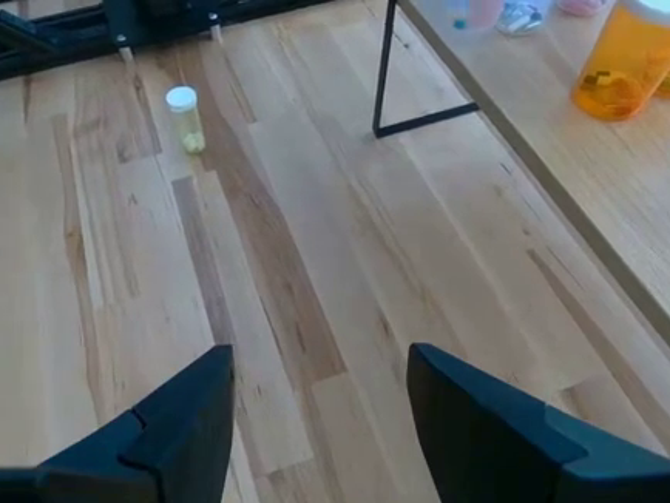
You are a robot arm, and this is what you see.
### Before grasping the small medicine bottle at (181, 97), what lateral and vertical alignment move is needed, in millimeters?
101 millimetres left, 52 millimetres up

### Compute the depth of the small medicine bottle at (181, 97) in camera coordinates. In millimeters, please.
444 millimetres

